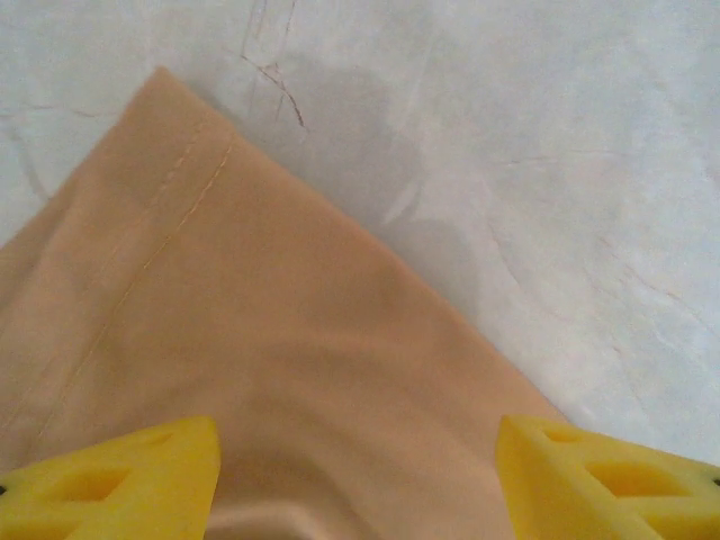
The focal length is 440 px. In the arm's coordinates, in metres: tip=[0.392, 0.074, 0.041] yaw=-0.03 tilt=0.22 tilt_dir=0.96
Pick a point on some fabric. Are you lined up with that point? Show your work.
Fabric: at (186, 281)
Where the gripper would land: (347, 389)
Offset right in the picture ≈ -0.037 m
Offset up in the picture ≈ 0.029 m
Picture right, in the arm's axes = (cos(yaw), sin(yaw)) = (cos(-0.03), sin(-0.03)) = (1.000, -0.030)
Picture up, in the arm's axes = (-sin(yaw), cos(yaw)) = (0.030, 1.000)
Move = offset right × picture right + offset up × picture up = -0.037 × (1.000, -0.030) + 0.029 × (0.030, 1.000) = (-0.036, 0.030) m
New position = tip + move = (0.392, 0.074) + (-0.036, 0.030) = (0.356, 0.104) m
Length of the move = √((-0.036)² + 0.030²) = 0.047 m
Lined up (within 0.02 m)? 0.047 ≥ 0.02, so no
